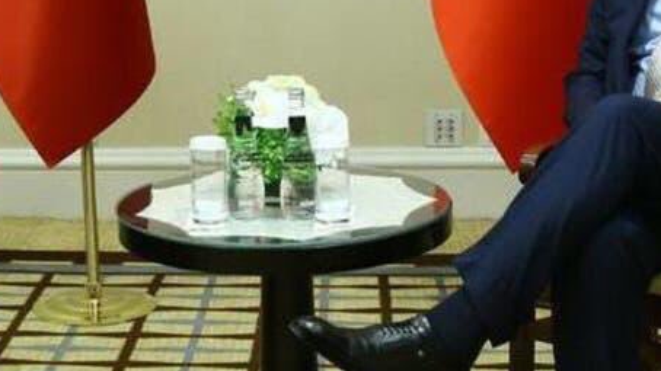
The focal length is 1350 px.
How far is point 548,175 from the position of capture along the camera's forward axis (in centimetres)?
219

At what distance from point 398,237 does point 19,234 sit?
2.30m

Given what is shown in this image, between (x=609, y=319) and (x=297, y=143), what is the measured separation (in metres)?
0.58

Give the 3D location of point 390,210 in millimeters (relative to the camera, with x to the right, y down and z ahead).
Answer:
(105, 43, 2373)

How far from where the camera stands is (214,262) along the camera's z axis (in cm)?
215

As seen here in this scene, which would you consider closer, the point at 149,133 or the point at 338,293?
the point at 338,293

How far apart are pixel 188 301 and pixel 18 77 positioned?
74cm

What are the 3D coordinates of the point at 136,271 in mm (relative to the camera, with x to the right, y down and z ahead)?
(-558, 247, 3882)

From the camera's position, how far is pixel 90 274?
3514 mm

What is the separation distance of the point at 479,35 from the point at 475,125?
1.07 metres

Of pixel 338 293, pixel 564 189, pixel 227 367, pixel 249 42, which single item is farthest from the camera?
pixel 249 42

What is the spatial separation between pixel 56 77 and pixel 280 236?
4.44ft

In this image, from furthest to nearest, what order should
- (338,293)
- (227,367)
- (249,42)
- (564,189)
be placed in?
(249,42) > (338,293) > (227,367) > (564,189)

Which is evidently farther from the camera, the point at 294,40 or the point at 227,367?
the point at 294,40

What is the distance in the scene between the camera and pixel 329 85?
4.36 m

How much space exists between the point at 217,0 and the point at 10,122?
0.80m

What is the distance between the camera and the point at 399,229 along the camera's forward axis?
7.33 ft

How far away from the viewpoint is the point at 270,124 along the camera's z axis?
7.34 feet

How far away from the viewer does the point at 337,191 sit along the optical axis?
2.37 metres

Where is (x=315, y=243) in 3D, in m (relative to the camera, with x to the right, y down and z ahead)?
(-0.02, 0.09, 2.14)

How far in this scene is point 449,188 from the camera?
4.40 m

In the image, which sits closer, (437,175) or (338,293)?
(338,293)

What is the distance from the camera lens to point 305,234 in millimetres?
2193
